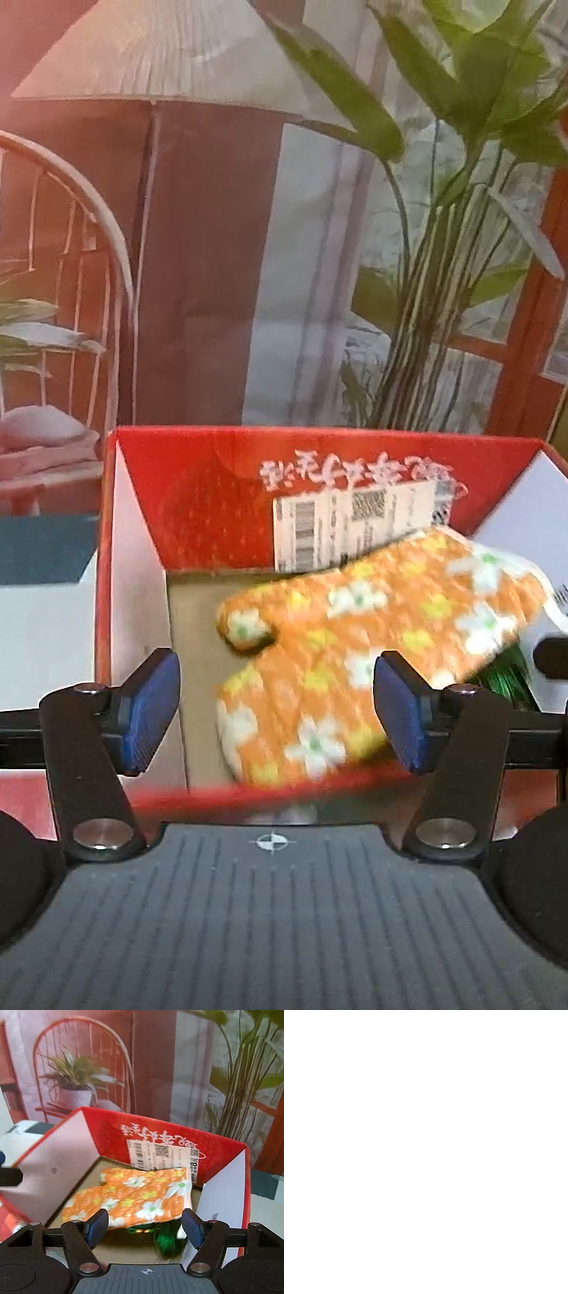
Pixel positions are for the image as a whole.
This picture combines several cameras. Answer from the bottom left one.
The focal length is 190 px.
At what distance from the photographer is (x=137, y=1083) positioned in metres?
0.512

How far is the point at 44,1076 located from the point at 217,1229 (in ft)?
2.415

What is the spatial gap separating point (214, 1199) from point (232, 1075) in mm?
307

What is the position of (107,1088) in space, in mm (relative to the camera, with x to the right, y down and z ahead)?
(-107, -197, 557)

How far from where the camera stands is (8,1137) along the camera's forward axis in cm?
51.6

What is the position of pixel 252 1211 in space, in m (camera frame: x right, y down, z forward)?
(0.213, 0.111, 0.307)

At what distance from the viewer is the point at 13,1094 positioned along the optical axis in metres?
0.726

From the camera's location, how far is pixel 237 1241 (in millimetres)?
79

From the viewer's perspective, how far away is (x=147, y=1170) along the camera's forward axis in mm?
368

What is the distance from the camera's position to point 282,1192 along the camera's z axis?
1.118ft

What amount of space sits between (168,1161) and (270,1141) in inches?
12.92

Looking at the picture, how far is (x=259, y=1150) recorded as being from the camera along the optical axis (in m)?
0.463

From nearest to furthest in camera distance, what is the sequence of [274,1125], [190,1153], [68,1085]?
[190,1153] < [274,1125] < [68,1085]

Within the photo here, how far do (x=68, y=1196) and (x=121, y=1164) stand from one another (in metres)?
0.127

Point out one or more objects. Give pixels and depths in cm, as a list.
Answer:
- white label [161, 1155]: 33.4 cm
- box [108, 1132]: 35.5 cm

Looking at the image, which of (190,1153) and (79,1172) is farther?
(79,1172)

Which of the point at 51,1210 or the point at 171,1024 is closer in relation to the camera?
the point at 51,1210

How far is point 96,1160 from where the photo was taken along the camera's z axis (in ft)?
1.306
